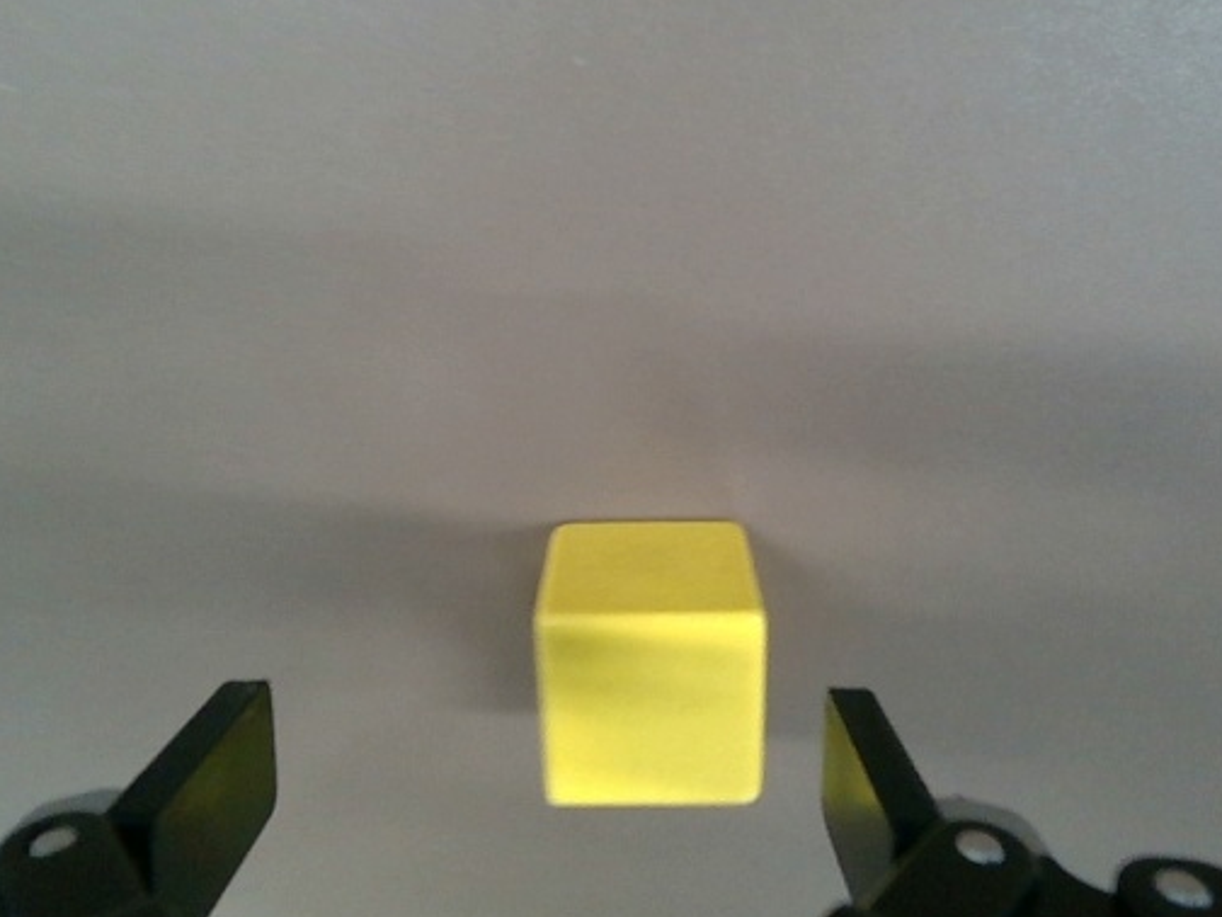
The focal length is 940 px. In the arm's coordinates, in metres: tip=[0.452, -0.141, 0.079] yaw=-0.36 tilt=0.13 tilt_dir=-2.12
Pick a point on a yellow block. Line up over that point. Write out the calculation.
Yellow block: at (648, 622)
Where the gripper would land: (583, 514)
Gap right in the picture ≈ 0.016 m
Gap up in the picture ≈ -0.009 m
Picture right, in the arm's axes = (cos(yaw), sin(yaw)) = (cos(-0.36), sin(-0.36)) = (0.936, -0.352)
Picture up, in the arm's axes = (-sin(yaw), cos(yaw)) = (0.352, 0.936)
Move = gap right × picture right + gap up × picture up = 0.016 × (0.936, -0.352) + (-0.009) × (0.352, 0.936) = (0.012, -0.014) m
New position = tip + move = (0.452, -0.141) + (0.012, -0.014) = (0.464, -0.155) m
Length of the move = √(0.012² + (-0.014)²) = 0.018 m
Lined up before the move (within 0.02 m)? 0.018 < 0.02, so yes
